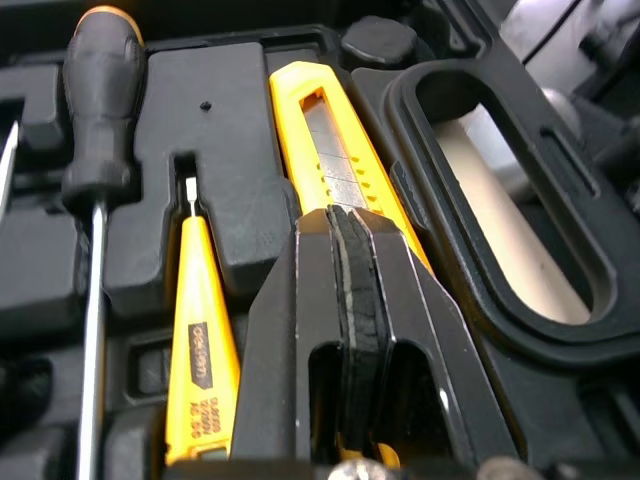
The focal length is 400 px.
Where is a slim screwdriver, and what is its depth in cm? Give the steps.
Pixel: (205, 367)
Endpoints: (175, 320), (229, 324)
Size in pixels = sqrt((229 - 175)^2 + (324 - 320)^2) = 54 px
Actual size: about 1.3 cm
Depth = focal length * actual size / size in pixels = 400 * 1.3 / 54 = 9.6 cm
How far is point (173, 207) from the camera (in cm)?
11.6
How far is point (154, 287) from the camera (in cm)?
10.1
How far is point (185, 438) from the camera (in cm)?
8.2
